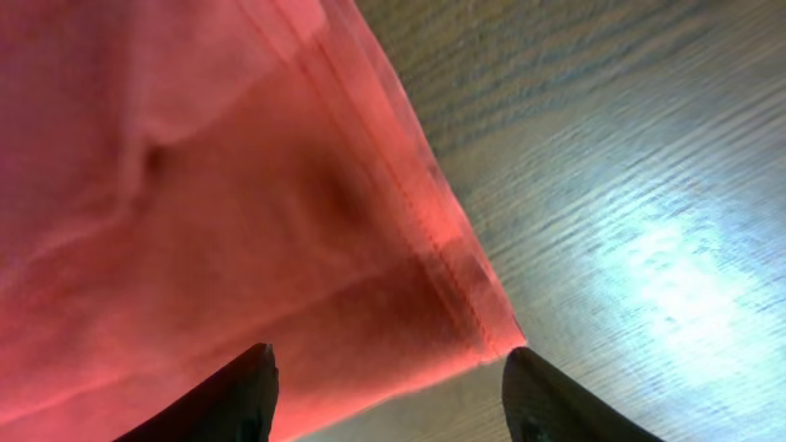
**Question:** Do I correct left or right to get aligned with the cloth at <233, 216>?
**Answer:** Left

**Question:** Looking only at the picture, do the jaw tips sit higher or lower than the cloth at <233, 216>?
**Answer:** Lower

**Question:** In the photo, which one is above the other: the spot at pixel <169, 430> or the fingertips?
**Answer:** The fingertips

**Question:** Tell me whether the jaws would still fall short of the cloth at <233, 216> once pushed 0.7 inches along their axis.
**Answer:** Yes

